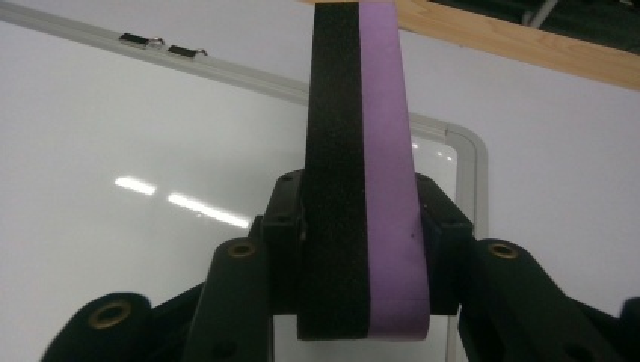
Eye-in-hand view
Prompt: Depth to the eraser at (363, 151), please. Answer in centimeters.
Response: Approx. 9.5 cm.

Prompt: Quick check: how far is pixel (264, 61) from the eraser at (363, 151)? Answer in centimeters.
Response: Approx. 16.3 cm.

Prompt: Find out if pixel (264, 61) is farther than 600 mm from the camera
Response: No.

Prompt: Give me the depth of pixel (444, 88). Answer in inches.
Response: Approx. 9.3 in.

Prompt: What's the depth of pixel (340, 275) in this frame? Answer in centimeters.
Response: Approx. 7.9 cm.

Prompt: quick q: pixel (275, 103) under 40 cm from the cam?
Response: Yes.

